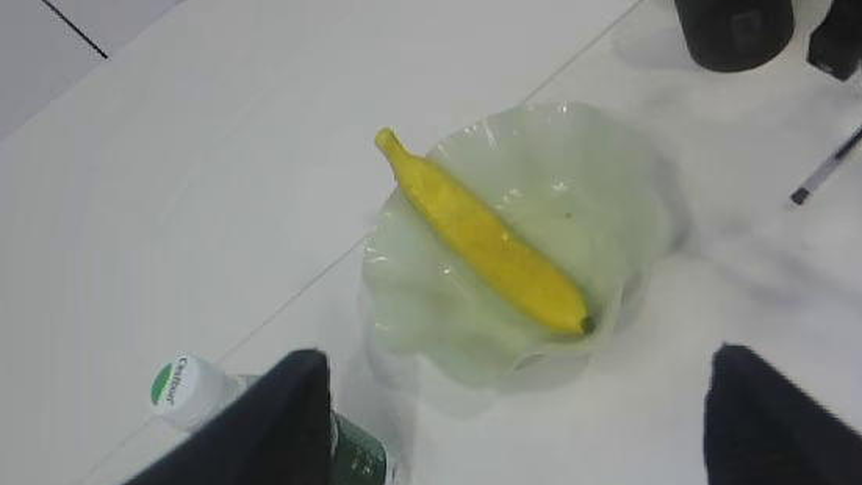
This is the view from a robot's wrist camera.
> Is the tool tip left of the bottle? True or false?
false
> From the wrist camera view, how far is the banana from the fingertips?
397 mm
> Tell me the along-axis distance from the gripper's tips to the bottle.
204 mm
